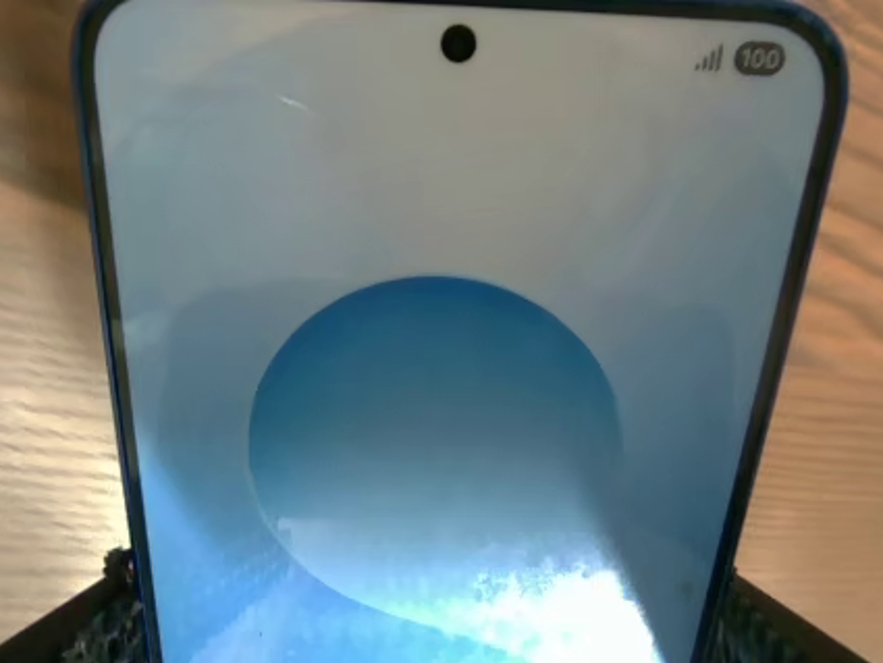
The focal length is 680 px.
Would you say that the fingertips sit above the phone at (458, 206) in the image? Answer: No.
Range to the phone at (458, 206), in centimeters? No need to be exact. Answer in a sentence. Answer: It's about 7 cm away.
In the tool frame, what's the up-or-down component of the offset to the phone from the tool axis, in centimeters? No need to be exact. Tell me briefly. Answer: About 6 cm up.
